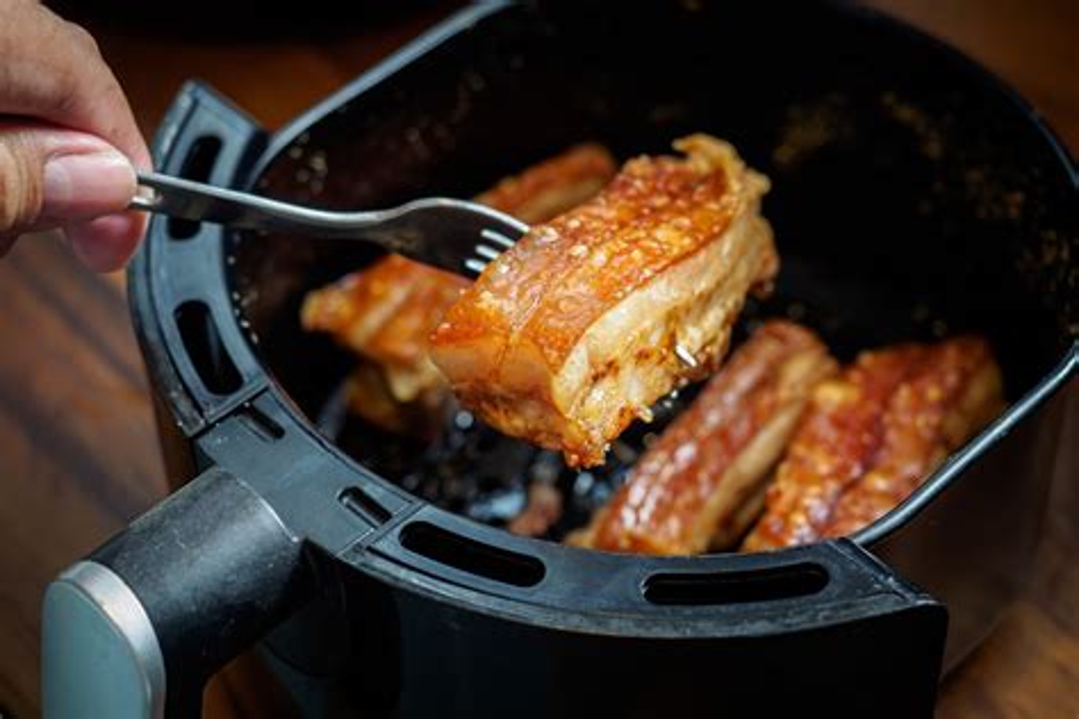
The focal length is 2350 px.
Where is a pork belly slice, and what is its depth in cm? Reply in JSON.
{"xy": [611, 303], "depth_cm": 54.9}
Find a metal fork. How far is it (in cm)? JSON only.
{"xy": [385, 228], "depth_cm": 58.2}
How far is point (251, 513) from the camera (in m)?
0.517
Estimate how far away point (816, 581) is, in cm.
51.6
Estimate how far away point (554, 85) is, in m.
0.713
